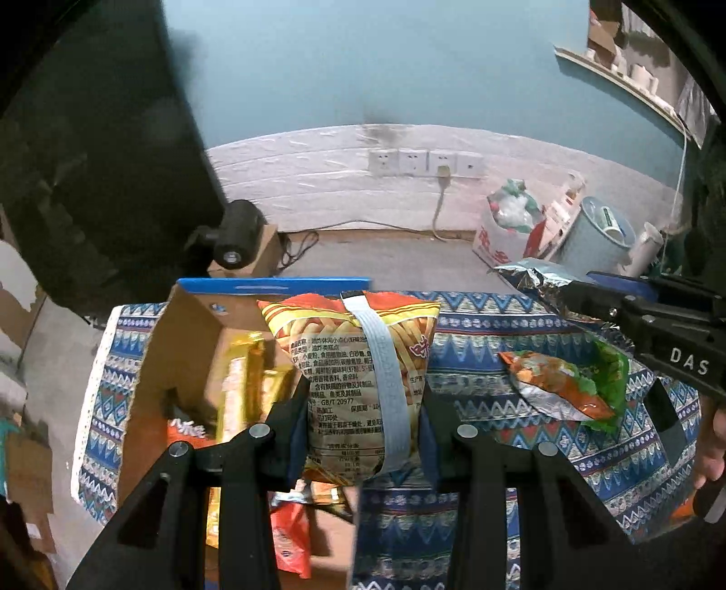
The chip bag at <359, 377> and the orange-green bag at <563, 386> differ in depth, and the closer of them is the chip bag.
Relative to the camera, the gold pack at <241, 386> sits at a depth of 26cm.
The estimated distance from the orange-green bag at <563, 386> to the surface at <287, 463> is 31cm.
When the box at <182, 363> and the surface at <358, 273> are compared by camera distance, the farther is the surface at <358, 273>.
Looking through the camera, the surface at <370, 376> is about 9cm away.
A string stretched from the surface at <497, 225> to the box at <182, 363> would measure 74cm.
Looking at the surface at <287, 463> and the surface at <497, 225>, the one further back is the surface at <497, 225>.
